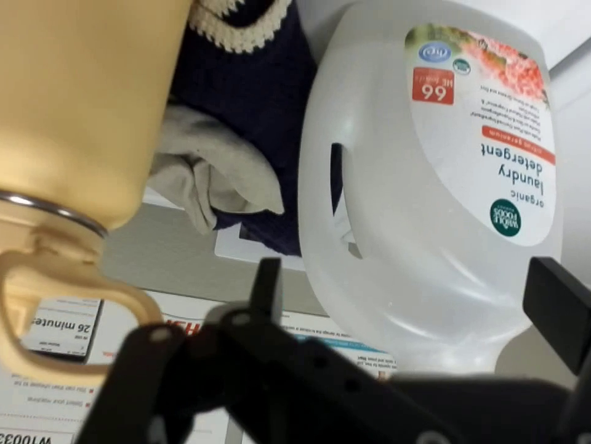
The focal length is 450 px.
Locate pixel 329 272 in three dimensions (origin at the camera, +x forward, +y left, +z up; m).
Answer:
(0.303, -0.023, -0.034)

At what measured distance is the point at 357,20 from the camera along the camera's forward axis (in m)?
0.313

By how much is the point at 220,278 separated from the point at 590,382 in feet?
2.652

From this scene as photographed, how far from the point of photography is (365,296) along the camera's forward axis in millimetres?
293

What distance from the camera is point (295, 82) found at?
35.3 centimetres

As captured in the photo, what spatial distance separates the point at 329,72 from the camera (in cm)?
31.1

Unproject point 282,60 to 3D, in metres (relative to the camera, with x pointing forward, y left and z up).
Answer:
(0.324, 0.009, 0.116)

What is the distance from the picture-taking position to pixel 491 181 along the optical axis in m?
0.273

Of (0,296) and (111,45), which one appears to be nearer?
(0,296)

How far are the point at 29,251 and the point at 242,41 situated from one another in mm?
182

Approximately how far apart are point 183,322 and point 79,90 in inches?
27.06

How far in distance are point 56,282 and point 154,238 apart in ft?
2.357

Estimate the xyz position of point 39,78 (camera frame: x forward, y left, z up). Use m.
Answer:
(0.180, 0.099, 0.056)

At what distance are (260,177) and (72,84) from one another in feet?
0.818

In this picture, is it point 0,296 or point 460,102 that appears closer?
point 0,296

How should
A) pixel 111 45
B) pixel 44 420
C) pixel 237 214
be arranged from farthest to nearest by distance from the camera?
pixel 44 420, pixel 237 214, pixel 111 45

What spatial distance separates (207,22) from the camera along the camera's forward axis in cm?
28.2

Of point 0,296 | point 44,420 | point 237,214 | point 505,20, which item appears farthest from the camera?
point 44,420

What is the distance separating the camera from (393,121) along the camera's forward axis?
286mm

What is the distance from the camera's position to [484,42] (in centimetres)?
30.0

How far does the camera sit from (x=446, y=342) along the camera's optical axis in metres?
0.281

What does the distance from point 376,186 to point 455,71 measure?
92 mm
